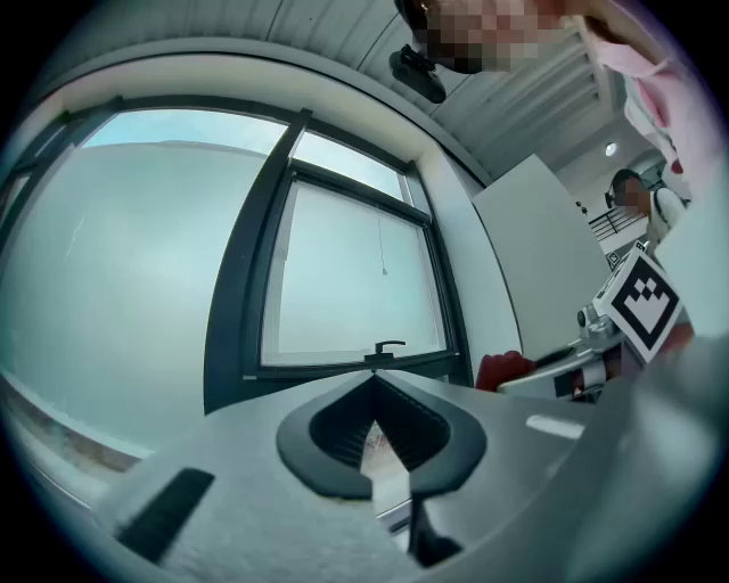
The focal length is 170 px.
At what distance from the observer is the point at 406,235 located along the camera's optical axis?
990 mm

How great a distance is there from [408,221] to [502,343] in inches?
31.20

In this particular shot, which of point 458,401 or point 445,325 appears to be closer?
point 458,401

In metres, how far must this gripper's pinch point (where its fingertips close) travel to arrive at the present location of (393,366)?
0.510

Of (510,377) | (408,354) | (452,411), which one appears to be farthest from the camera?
(408,354)

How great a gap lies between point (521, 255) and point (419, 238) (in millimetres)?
572

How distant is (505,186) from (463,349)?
0.834 metres

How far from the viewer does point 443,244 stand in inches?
36.91

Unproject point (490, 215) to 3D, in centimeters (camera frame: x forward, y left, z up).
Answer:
(71.7, -61.1, 36.9)

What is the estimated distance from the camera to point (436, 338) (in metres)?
0.816

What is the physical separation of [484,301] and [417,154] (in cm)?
107.8

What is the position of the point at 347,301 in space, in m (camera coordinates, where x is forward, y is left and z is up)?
(0.647, 0.075, -0.044)

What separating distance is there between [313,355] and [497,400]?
1.755 ft

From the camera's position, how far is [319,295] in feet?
1.966

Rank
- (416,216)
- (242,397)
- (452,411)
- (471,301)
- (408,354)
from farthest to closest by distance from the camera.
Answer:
(416,216), (471,301), (408,354), (242,397), (452,411)

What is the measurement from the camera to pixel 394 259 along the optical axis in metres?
0.864

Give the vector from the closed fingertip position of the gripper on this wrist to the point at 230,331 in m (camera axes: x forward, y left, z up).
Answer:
(0.222, 0.326, -0.045)

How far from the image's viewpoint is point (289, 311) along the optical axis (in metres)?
0.529

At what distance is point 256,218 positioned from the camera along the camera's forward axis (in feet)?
1.498

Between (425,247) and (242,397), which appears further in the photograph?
(425,247)

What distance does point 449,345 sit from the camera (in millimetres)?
763

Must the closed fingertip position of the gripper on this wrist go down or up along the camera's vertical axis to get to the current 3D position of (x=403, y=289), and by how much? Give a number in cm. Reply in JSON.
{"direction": "up", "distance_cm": 5.2}

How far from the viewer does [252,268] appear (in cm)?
41.6

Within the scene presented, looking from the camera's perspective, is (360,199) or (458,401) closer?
(458,401)

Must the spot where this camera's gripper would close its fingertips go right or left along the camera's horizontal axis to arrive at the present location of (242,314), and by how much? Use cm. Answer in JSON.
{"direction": "left", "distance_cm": 31.1}

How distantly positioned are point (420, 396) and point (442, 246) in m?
0.983

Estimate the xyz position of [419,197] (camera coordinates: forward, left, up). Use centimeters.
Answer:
(98.9, -32.7, 58.2)
